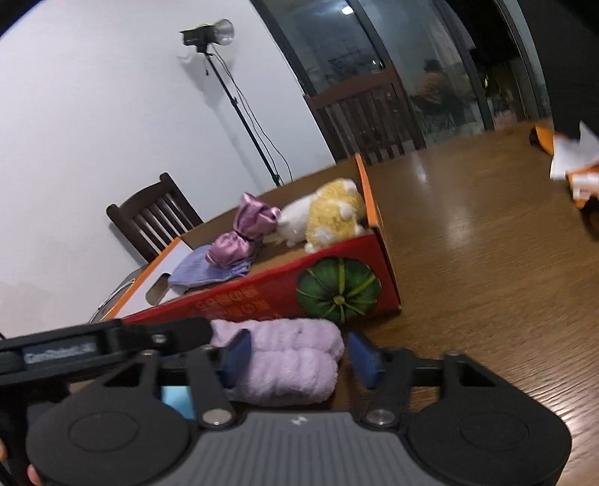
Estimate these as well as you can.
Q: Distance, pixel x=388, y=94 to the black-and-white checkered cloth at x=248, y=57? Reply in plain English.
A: I don't see the black-and-white checkered cloth anywhere in the frame.
Q: How far off is pixel x=137, y=339 from whoever took this picture? Reply in plain English.
A: 4.3 inches or so.
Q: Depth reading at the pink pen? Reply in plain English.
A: No pink pen in view, so I can't say.
Q: From the viewpoint of this shot, is the lamp stand under 30 inches away? True or false?
A: False.
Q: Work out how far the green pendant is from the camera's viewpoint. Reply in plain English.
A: This image doesn't seem to have a green pendant in it.
Q: How much distance lies between pixel x=453, y=304 and pixel x=440, y=334, point to point? Reply in plain English.
A: Looks like 1.0 inches.
